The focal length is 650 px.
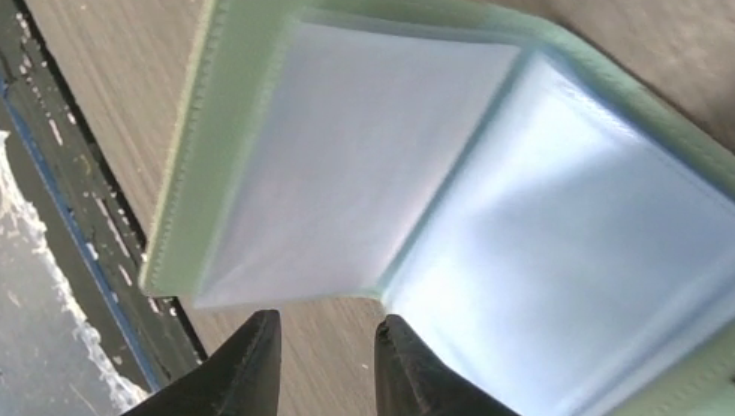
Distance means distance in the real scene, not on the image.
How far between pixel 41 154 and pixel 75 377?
0.557 ft

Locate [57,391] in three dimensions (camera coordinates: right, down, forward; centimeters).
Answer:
(-24.0, 14.2, 48.1)

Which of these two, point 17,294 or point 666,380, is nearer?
point 666,380

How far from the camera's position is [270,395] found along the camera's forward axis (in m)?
0.120

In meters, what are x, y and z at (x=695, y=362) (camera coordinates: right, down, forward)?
(0.075, 0.036, 0.149)

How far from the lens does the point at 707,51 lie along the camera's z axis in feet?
0.448

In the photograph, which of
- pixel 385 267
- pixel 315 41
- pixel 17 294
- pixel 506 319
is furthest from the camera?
pixel 17 294

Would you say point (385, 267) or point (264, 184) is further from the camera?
point (385, 267)

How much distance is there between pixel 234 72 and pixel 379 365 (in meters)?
0.062

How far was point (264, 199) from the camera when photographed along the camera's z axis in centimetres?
15.0

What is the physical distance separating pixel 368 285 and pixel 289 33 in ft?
0.335

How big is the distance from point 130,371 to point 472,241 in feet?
0.892

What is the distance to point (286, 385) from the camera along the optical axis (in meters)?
0.275

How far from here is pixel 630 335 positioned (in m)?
0.153

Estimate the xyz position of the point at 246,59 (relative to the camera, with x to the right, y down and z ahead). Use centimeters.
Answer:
(-2.3, -2.8, 12.2)

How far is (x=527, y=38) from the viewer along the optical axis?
15.3 cm

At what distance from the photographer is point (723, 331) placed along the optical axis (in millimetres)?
143

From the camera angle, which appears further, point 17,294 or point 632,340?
point 17,294

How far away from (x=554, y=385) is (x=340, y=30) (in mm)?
108

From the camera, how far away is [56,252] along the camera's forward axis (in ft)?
1.284

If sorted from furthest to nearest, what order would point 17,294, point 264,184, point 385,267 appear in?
point 17,294 > point 385,267 > point 264,184

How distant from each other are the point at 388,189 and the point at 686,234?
7.0 centimetres

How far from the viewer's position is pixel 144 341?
0.357 meters
